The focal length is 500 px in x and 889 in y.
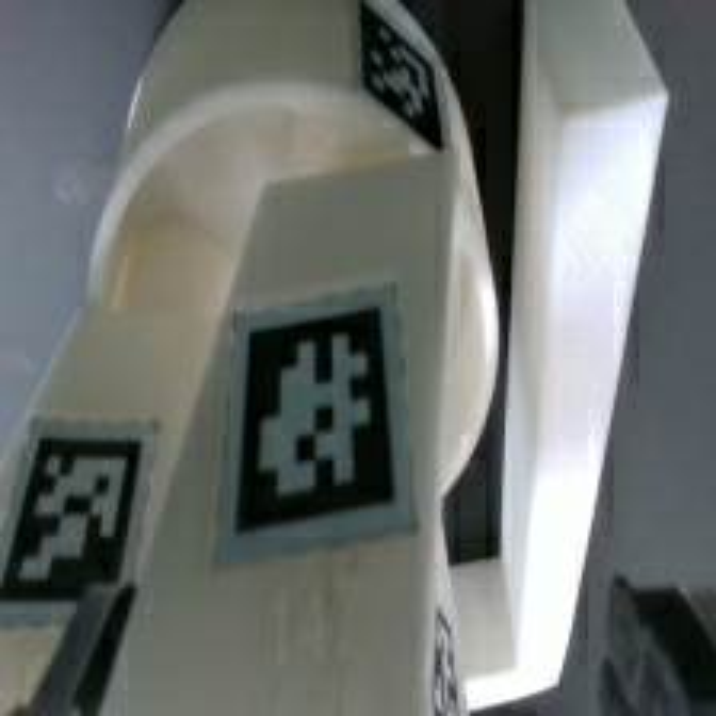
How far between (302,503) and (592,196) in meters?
0.079

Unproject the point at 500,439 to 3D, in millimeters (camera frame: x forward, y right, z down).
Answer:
(195, 53, 19)

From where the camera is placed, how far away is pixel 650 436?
19.9 cm

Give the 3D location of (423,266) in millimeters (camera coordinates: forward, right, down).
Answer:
(77, 9, -7)

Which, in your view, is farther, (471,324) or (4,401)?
(4,401)

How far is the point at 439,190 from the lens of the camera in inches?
3.32

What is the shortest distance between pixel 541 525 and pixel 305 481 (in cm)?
12.1

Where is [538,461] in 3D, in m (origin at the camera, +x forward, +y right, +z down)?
(0.147, 0.051, 0.018)

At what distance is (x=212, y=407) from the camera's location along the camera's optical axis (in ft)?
0.227

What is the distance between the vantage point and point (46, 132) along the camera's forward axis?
0.431ft

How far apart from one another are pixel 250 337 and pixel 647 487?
198mm

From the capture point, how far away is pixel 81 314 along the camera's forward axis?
11.4cm

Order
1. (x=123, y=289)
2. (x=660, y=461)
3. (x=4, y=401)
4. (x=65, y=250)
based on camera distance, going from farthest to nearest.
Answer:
(x=660, y=461)
(x=4, y=401)
(x=65, y=250)
(x=123, y=289)

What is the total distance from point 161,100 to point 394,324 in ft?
0.196

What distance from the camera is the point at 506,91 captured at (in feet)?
0.433

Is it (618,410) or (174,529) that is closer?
(174,529)

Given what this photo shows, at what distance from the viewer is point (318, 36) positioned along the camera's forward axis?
0.101 metres

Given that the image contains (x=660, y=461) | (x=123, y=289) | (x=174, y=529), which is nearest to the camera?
(x=174, y=529)

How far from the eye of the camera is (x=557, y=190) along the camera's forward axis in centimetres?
10.7

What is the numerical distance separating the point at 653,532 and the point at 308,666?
22.6 cm

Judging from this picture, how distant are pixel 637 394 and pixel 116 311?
0.570ft

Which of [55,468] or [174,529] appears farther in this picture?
[55,468]

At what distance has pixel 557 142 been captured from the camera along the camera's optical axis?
0.338ft
